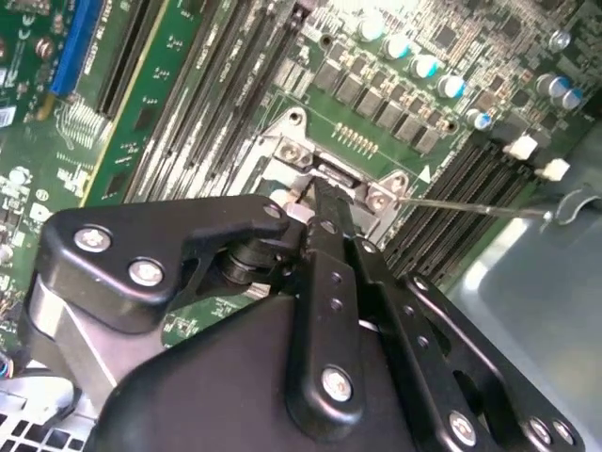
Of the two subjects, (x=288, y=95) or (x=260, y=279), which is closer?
(x=260, y=279)

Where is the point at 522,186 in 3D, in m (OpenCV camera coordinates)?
(0.106, -0.018, 0.176)

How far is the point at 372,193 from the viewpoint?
0.560 feet

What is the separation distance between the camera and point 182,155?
0.530 ft

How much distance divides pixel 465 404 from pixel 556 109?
0.493 feet

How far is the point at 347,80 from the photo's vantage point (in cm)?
14.7

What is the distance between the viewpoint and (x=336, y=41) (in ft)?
0.483

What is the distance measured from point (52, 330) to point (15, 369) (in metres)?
0.171

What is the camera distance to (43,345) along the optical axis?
73 millimetres

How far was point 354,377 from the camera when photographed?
2.56 inches

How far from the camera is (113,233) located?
72 mm

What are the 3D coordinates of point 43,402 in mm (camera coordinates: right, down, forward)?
(-168, 117, 243)

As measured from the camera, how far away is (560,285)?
15.3 cm

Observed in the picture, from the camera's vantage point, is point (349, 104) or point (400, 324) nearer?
point (400, 324)

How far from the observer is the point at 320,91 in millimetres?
155

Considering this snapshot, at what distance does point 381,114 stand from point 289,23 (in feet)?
0.166

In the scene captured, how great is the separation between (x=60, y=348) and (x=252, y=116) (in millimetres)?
114

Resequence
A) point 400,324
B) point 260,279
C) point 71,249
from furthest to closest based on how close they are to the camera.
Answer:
1. point 260,279
2. point 400,324
3. point 71,249

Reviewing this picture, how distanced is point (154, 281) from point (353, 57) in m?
0.123

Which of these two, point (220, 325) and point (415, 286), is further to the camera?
point (415, 286)

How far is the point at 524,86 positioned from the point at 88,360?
18.3 centimetres

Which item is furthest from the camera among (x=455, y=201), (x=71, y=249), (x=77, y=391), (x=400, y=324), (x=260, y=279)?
(x=77, y=391)

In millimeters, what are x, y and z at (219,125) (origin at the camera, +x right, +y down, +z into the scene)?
(-34, -42, 158)
